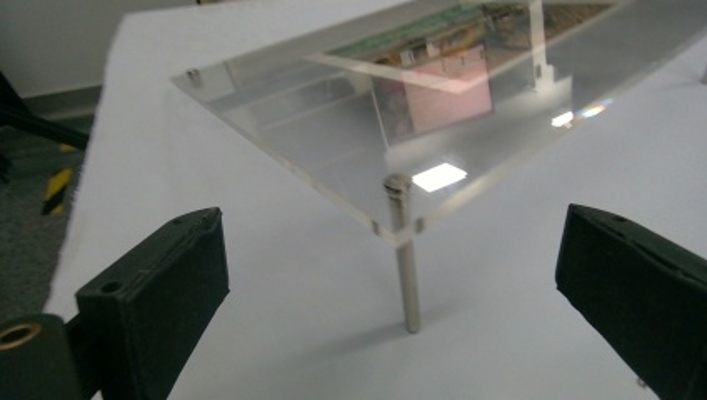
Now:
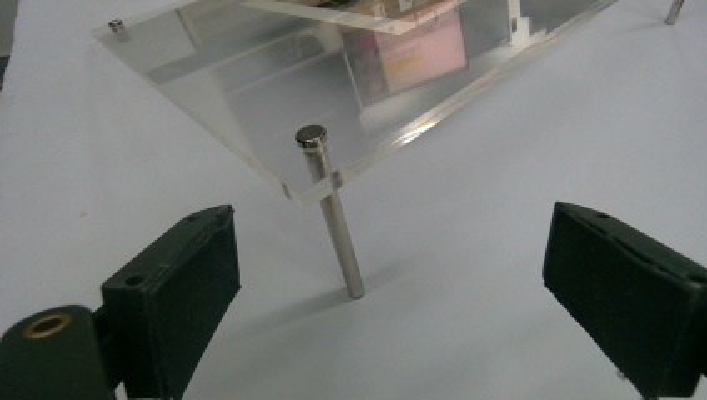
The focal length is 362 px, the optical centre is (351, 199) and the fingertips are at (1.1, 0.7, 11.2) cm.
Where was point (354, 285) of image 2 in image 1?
[412, 320]
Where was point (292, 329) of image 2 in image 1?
[353, 359]
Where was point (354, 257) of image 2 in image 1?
[416, 294]
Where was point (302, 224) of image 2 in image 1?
[362, 258]
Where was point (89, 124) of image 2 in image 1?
[167, 159]
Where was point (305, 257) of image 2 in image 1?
[365, 291]
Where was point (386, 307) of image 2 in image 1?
[442, 343]
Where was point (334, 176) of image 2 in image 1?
[417, 221]
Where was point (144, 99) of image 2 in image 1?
[215, 138]
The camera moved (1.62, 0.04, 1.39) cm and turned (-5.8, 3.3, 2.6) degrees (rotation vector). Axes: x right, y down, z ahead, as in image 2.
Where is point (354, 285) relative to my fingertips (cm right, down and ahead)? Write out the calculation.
In image 1: (412, 320)
Lens distortion: small
With the camera's turn undone = (412, 320) rotated by (5.8, -3.3, -2.6) degrees = (394, 277)
Disparity in x = 394 - 354 = 40 px
Pixels from centre = 394 - 351 = 43 px
Depth = (focal length * move right - pixels from centre * move ahead) / disparity = (362 * 1.62 - 43 * 1.39) / 40 = (586.44 - 59.77) / 40 = 526.67 / 40 = 13.2 cm
Right of the camera = (x - centre x) * depth / focal length = (354 - 351) * 13.2 / 362 = 0.1 cm
Down from the camera = (y - centre y) * depth / focal length = (285 - 199) * 13.2 / 362 = 3.1 cm
Offset = (right, down, depth) - fingertips = (0.1, 3.1, 13.2) - (1.1, 0.7, 11.2) = (-1.0, 2.4, 2.0) cm
Between the fingers? no
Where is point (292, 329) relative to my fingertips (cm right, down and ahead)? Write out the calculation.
In image 1: (353, 359)
Lens distortion: small
With the camera's turn undone = (353, 359) rotated by (5.8, -3.3, -2.6) degrees = (339, 317)
Disparity in x = 339 - 292 = 47 px
Pixels from centre = 339 - 351 = -12 px
Depth = (focal length * move right - pixels from centre * move ahead) / disparity = (362 * 1.62 - (-12) * 1.39) / 47 = (586.44 - (-16.68)) / 47 = 603.12 / 47 = 12.8 cm
Right of the camera = (x - centre x) * depth / focal length = (292 - 351) * 12.8 / 362 = -2.1 cm
Down from the camera = (y - centre y) * depth / focal length = (329 - 199) * 12.8 / 362 = 4.6 cm
Offset = (right, down, depth) - fingertips = (-2.1, 4.6, 12.8) - (1.1, 0.7, 11.2) = (-3.2, 3.9, 1.6) cm
Between the fingers? no
